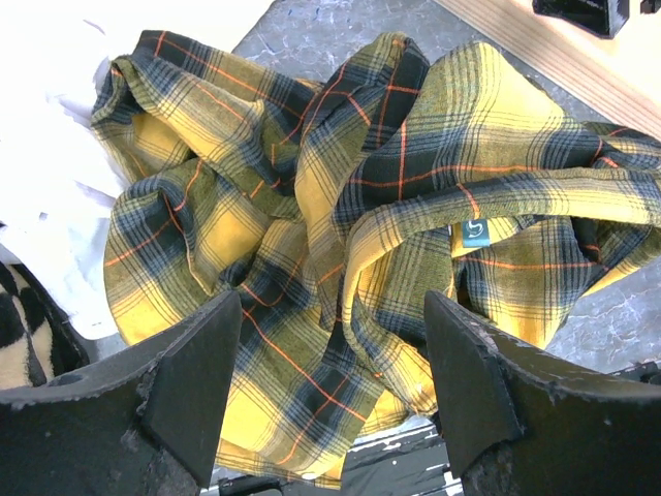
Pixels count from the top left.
Give me the depth of the small label @ column 475, row 233.
A. 9.0 inches
B. 4.3 inches
Answer: A
Looking at this photo, what's the depth of the spot at pixel column 263, row 287?
A. 12.3 inches
B. 23.8 inches
Answer: A
Work out how much farther the spot at pixel column 501, row 38 lies from the camera than the spot at pixel column 542, row 213 does.
A. 5.9 inches
B. 17.1 inches
C. 29.1 inches
D. 10.0 inches
Answer: D
Roughly how far is the spot at pixel column 263, row 287 from the small label @ column 475, row 233 in the actual scene?
A. 10.4 inches
B. 6.5 inches
Answer: B
i need the depth for the spot at pixel column 245, row 383
A. 6.6 inches
B. 12.0 inches
Answer: B
Would the spot at pixel column 120, row 368 be more than 7 inches from the camera in this shot?
A. No
B. Yes
Answer: A
How far from the camera would you say the spot at pixel column 352, row 35 is?
A. 15.7 inches
B. 31.0 inches
Answer: A
